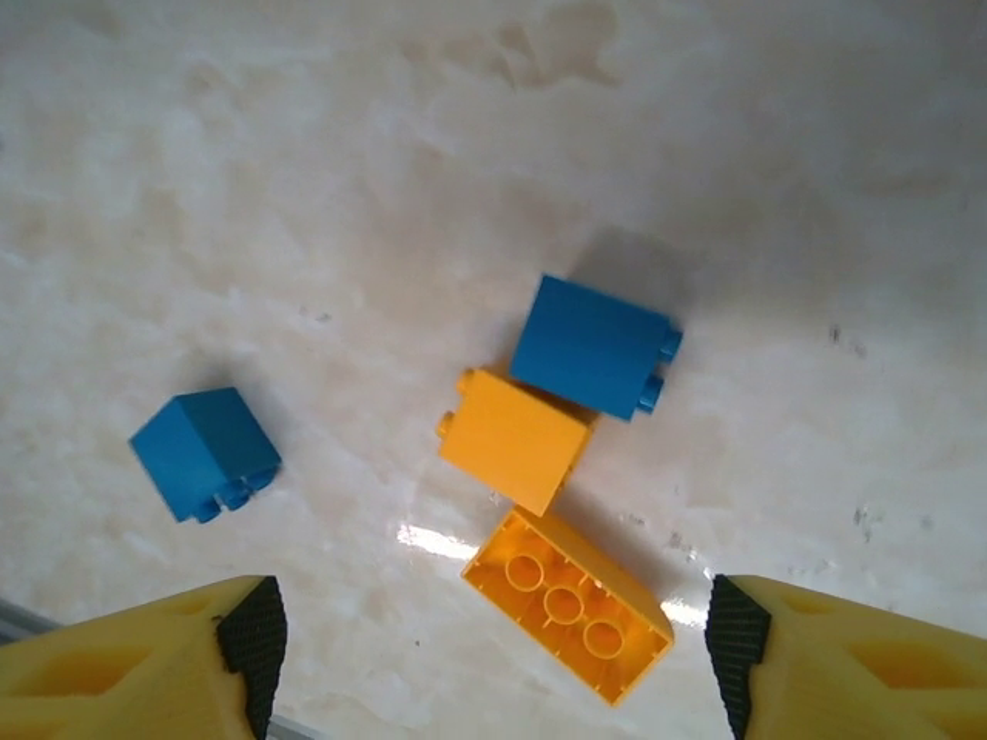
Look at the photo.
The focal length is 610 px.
- If motion from the orange lego near [571, 597]'s position to the small blue plastic brick near [204, 447]'s position continued one more equal step, would it end up to the right or left of the small blue plastic brick near [204, 447]?
= left
- As the camera sees it, on which side, left or right, is the small blue plastic brick near [204, 447] free to be touched without a sideways swipe also catching the orange lego near [571, 597]?
= left
- Measuring in pixels up from the bottom edge of the photo, is the orange lego near [571, 597] at a greater height than the small blue plastic brick near [204, 447]?
= no
